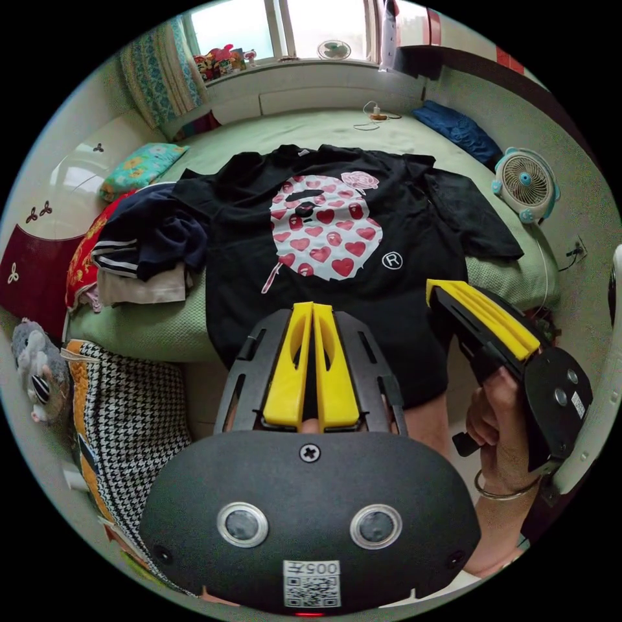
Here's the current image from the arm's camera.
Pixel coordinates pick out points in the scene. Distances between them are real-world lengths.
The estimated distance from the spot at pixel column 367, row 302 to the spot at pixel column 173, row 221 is 439 mm.
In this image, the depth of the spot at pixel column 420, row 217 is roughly 317 mm.
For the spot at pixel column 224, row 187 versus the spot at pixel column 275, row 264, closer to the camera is the spot at pixel column 275, row 264.
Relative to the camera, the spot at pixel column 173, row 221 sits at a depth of 300 mm.
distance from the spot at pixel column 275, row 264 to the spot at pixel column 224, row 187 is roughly 306 mm
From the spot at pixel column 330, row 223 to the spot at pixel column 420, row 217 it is 197 mm.
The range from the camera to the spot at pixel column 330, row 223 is 357 mm.
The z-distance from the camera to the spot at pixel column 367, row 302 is 296 mm.
